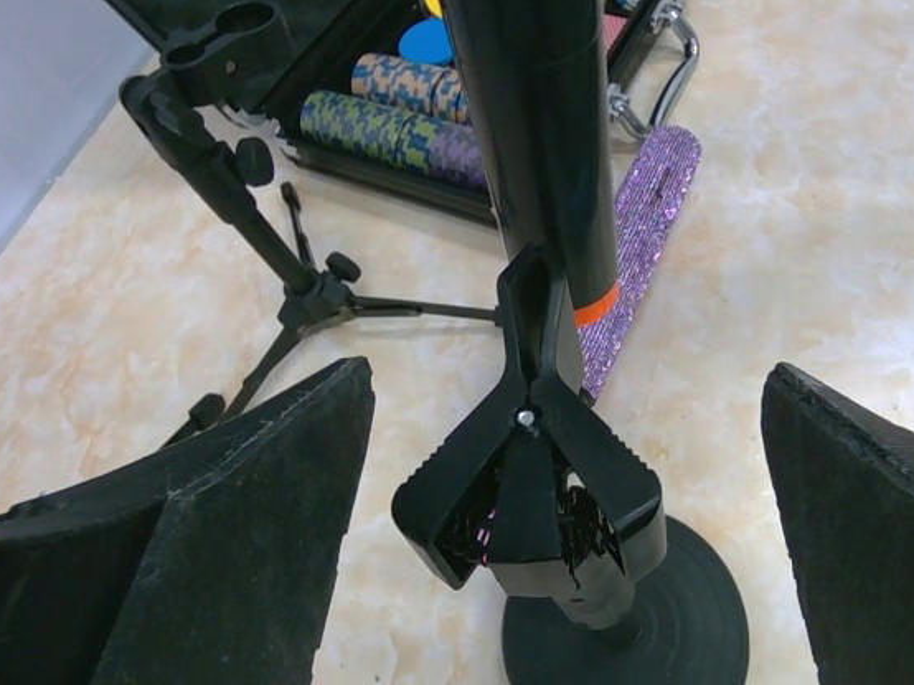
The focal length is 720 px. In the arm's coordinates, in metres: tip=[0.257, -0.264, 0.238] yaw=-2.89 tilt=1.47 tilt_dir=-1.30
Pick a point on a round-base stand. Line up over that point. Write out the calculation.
Round-base stand: at (685, 647)
Spot straight below the gripper: (559, 382)
Error right in the image ≈ 0.014 m
Error up in the image ≈ -0.023 m
Image right, in the arm's axes = (cos(yaw), sin(yaw)) = (cos(-2.89), sin(-2.89)) = (-0.969, -0.249)
Image up, in the arm's axes = (-sin(yaw), cos(yaw)) = (0.249, -0.969)
Move = error right * image right + error up * image up = 0.014 * (-0.969, -0.249) + (-0.023) * (0.249, -0.969) = (-0.019, 0.019) m
Target = tip + move = (0.257, -0.264) + (-0.019, 0.019) = (0.238, -0.245) m
Distance to move = sqrt((-0.019)^2 + 0.019^2) = 0.027 m
Lined up to begin with (within 0.02 m)? 0.027 >= 0.02, so no
